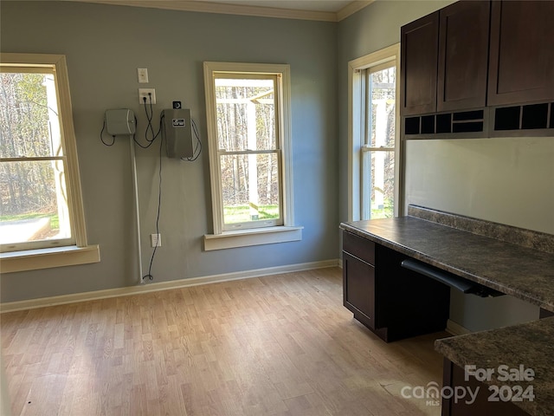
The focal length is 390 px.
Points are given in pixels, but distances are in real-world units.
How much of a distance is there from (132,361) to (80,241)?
4.71 feet

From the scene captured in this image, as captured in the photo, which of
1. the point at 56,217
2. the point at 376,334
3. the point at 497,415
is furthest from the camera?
the point at 56,217

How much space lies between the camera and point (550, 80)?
158cm

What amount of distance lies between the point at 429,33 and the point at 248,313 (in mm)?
2389

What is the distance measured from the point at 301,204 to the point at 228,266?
1.00 meters

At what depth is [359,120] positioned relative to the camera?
3822 millimetres

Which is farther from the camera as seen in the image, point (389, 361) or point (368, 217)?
point (368, 217)

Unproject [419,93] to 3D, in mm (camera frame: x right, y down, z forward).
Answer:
(856, -690, 2342)

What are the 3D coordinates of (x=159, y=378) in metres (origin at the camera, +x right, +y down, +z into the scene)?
(-0.70, 1.02, 2.34)

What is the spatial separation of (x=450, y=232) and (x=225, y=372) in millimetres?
1681

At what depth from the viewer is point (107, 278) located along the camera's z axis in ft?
11.8

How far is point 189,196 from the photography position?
3727 millimetres

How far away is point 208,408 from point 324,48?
339 cm

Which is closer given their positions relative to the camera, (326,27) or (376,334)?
(376,334)

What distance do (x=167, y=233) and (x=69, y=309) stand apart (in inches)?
41.0

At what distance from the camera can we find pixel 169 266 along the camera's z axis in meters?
3.77

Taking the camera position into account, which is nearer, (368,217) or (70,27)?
(70,27)

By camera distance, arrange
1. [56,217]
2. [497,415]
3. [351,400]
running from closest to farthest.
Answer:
[497,415] < [351,400] < [56,217]

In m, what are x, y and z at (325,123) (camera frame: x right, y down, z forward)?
(0.50, -0.88, 4.08)

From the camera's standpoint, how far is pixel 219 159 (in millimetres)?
3785

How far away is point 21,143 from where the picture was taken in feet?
10.8

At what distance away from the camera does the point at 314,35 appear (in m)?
3.91

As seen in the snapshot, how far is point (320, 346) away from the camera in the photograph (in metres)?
2.66
